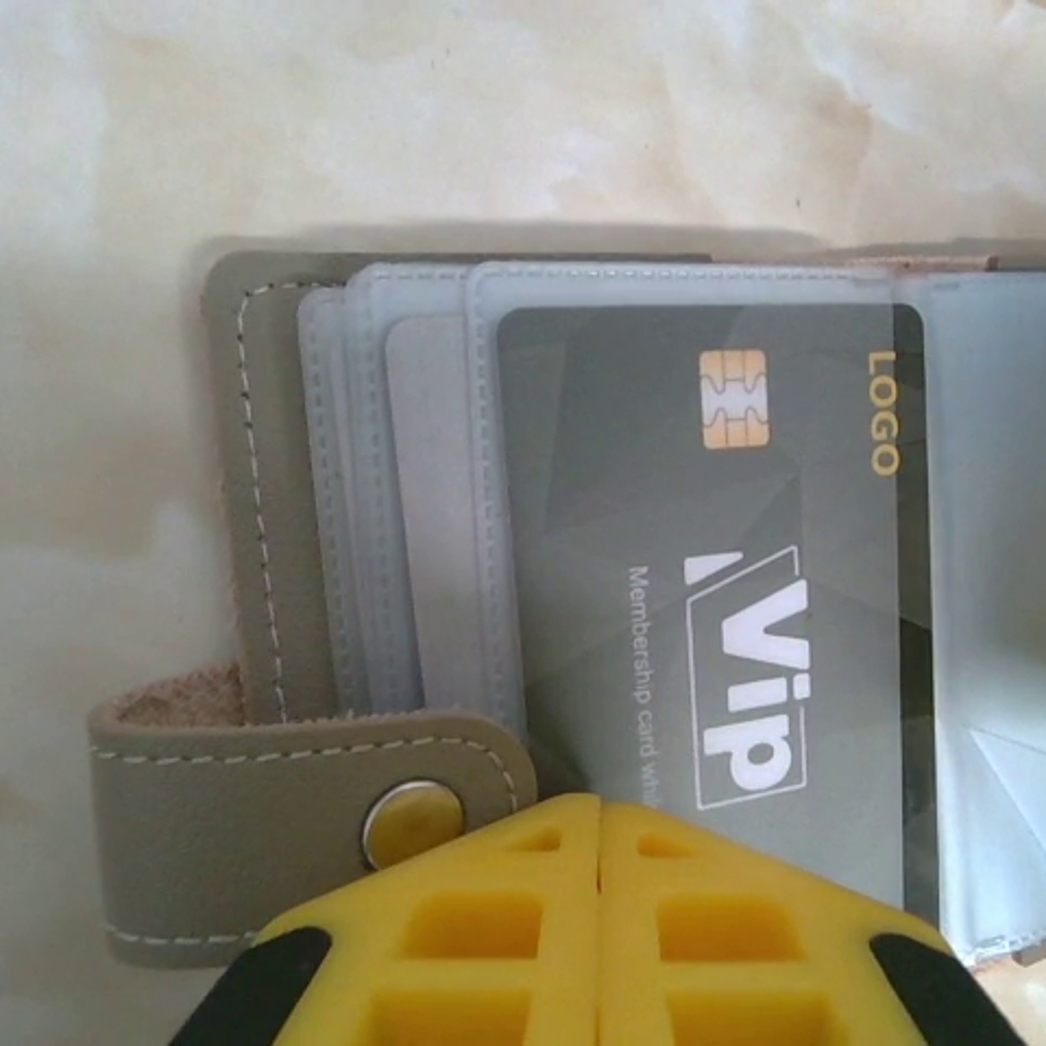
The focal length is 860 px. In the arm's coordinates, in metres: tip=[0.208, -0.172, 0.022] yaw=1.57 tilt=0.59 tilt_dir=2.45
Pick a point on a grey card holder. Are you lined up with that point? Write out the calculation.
Grey card holder: at (260, 543)
Going straight down, the gripper lands at: (562, 810)
Offset right in the picture: about -0.034 m
Offset up in the picture: about 0.033 m
Picture right, in the arm's axes = (cos(yaw), sin(yaw)) = (cos(1.57), sin(1.57)) = (0.001, 1.000)
Picture up, in the arm's axes = (-sin(yaw), cos(yaw)) = (-1.000, 0.001)
Move = offset right * picture right + offset up * picture up = -0.034 * (0.001, 1.000) + 0.033 * (-1.000, 0.001) = (-0.033, -0.034) m
Target = tip + move = (0.208, -0.172) + (-0.033, -0.034) = (0.175, -0.206) m
Distance to move = sqrt((-0.033)^2 + (-0.034)^2) = 0.047 m
Lined up (within 0.02 m)? 0.047 >= 0.02, so no
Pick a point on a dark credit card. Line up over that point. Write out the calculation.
Dark credit card: at (696, 569)
Going straight down, the gripper lands at: (562, 810)
Offset right in the picture: about 0.011 m
Offset up in the picture: about 0.030 m
Picture right, in the arm's axes = (cos(yaw), sin(yaw)) = (cos(1.57), sin(1.57)) = (0.001, 1.000)
Picture up, in the arm's axes = (-sin(yaw), cos(yaw)) = (-1.000, 0.001)
Move = offset right * picture right + offset up * picture up = 0.011 * (0.001, 1.000) + 0.030 * (-1.000, 0.001) = (-0.030, 0.011) m
Target = tip + move = (0.208, -0.172) + (-0.030, 0.011) = (0.178, -0.161) m
Distance to move = sqrt((-0.030)^2 + 0.011^2) = 0.032 m
Lined up already (within 0.02 m)? 0.032 >= 0.02, so no
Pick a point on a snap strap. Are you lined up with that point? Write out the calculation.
Snap strap: at (303, 763)
Going straight down, the gripper lands at: (562, 810)
Offset right in the picture: about -0.031 m
Offset up in the picture: about 0.013 m
Picture right, in the arm's axes = (cos(yaw), sin(yaw)) = (cos(1.57), sin(1.57)) = (0.001, 1.000)
Picture up, in the arm's axes = (-sin(yaw), cos(yaw)) = (-1.000, 0.001)
Move = offset right * picture right + offset up * picture up = -0.031 * (0.001, 1.000) + 0.013 * (-1.000, 0.001) = (-0.013, -0.031) m
Target = tip + move = (0.208, -0.172) + (-0.013, -0.031) = (0.195, -0.203) m
Distance to move = sqrt((-0.013)^2 + (-0.031)^2) = 0.034 m
Lined up (within 0.02 m)? 0.034 >= 0.02, so no
